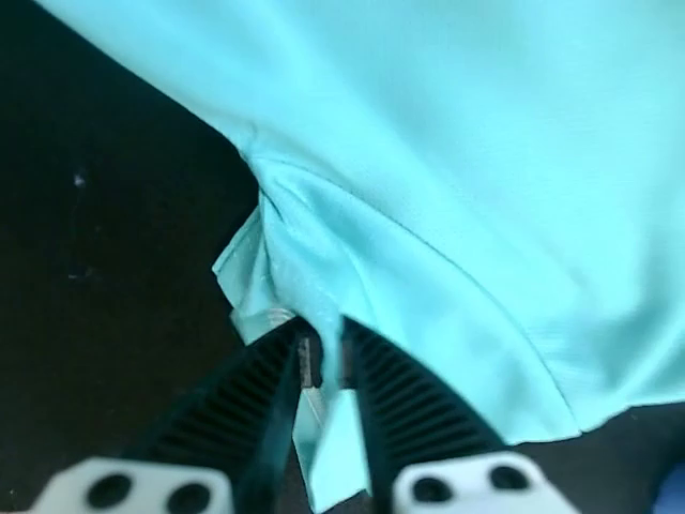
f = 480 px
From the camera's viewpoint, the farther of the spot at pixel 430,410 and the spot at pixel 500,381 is the spot at pixel 500,381.
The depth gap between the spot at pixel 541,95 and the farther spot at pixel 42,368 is 51 mm.
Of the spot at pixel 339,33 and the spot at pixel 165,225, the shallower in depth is the spot at pixel 339,33.
